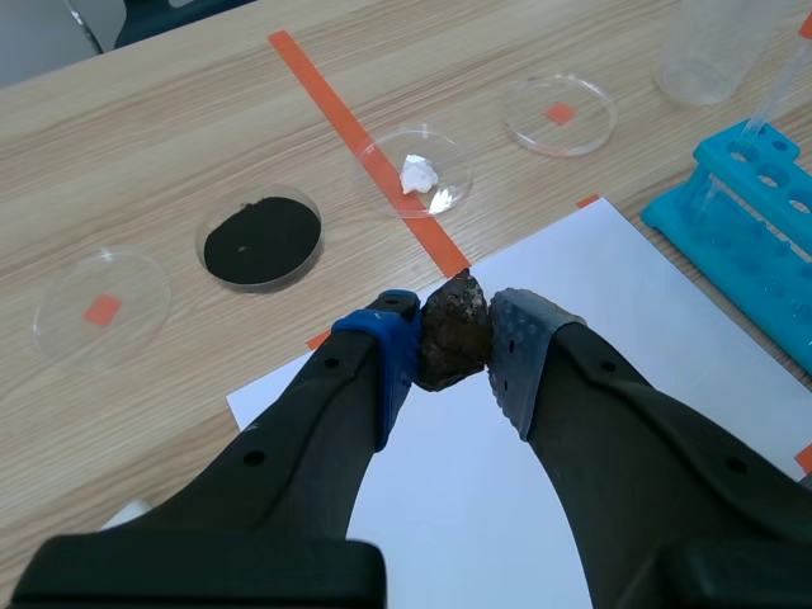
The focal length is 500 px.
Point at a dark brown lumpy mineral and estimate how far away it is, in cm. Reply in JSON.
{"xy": [454, 339], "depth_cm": 13.4}
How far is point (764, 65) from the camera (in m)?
0.431
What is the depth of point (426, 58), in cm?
44.5
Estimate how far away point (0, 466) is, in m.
0.278
